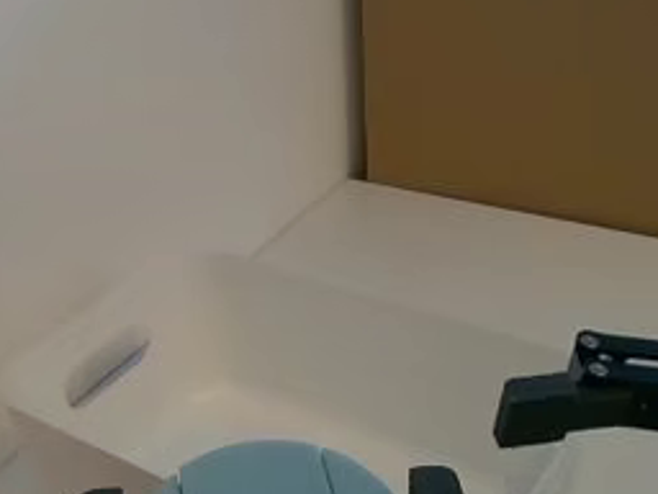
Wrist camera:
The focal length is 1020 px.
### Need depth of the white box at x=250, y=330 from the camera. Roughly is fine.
Measured from the camera, the white box at x=250, y=330 is 0.69 meters away.

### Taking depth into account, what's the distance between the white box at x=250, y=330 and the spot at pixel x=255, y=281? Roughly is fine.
The actual distance between the white box at x=250, y=330 and the spot at pixel x=255, y=281 is close to 0.04 meters.

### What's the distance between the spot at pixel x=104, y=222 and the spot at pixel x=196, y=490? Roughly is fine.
A straight line from the spot at pixel x=104, y=222 to the spot at pixel x=196, y=490 would be 0.57 meters long.

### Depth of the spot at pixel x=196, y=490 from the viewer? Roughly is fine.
From the lens, the spot at pixel x=196, y=490 is about 0.18 meters away.

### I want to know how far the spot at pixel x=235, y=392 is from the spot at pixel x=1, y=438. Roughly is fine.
Going straight from the spot at pixel x=235, y=392 to the spot at pixel x=1, y=438 covers 0.16 meters.

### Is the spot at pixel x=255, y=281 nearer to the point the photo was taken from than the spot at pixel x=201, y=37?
Yes.

